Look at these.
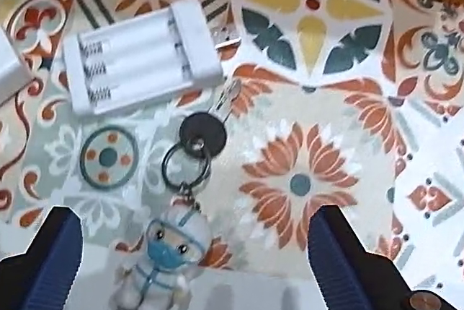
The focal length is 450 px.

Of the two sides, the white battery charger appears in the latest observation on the left.
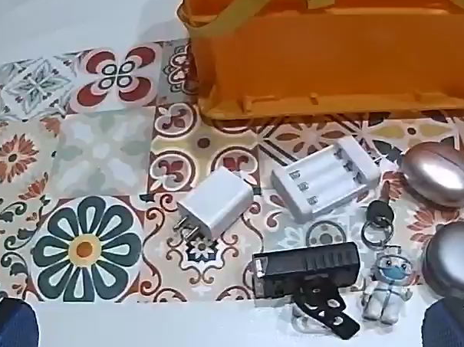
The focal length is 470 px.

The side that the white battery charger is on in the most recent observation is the right.
